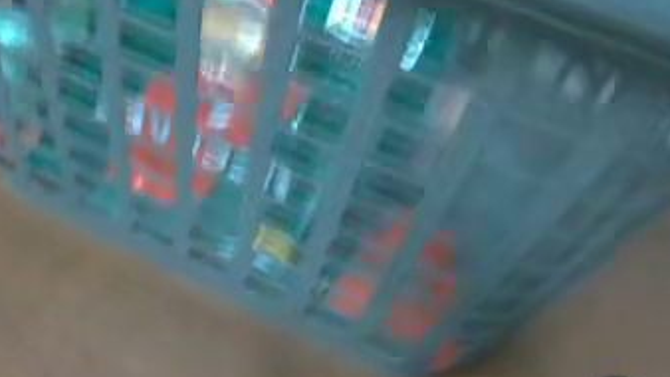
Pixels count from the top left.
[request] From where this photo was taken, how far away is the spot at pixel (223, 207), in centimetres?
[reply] About 31.4 centimetres from the camera.
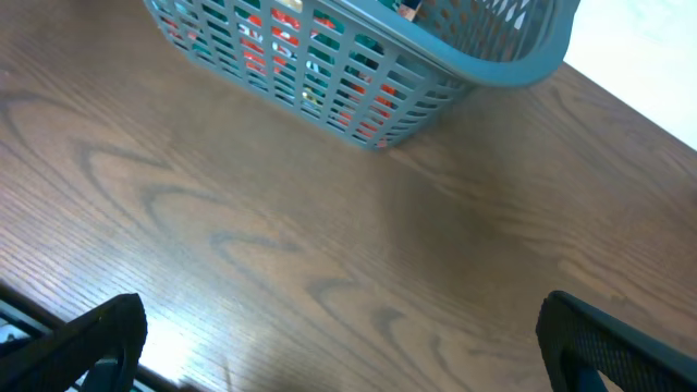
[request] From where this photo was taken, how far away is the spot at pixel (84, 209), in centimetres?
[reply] About 41.1 centimetres from the camera.
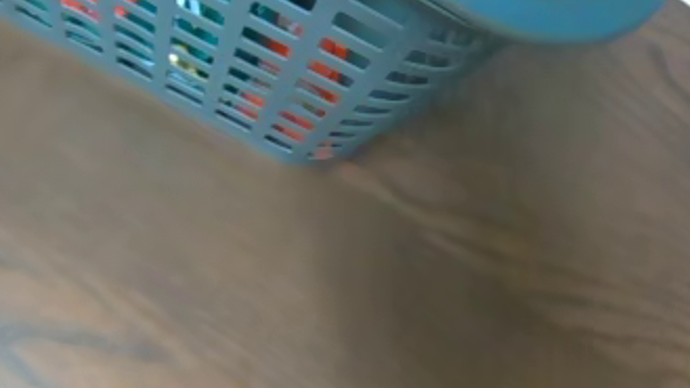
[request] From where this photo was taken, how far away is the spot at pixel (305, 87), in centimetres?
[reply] About 37.3 centimetres from the camera.
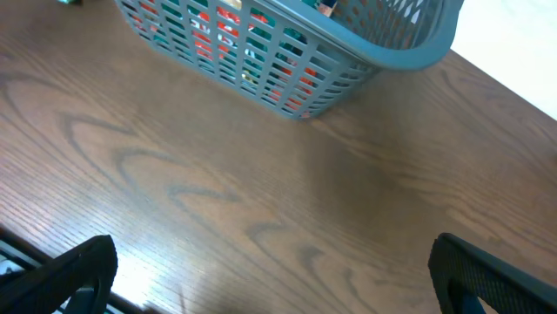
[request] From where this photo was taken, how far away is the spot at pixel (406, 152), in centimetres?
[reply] About 53.7 centimetres from the camera.
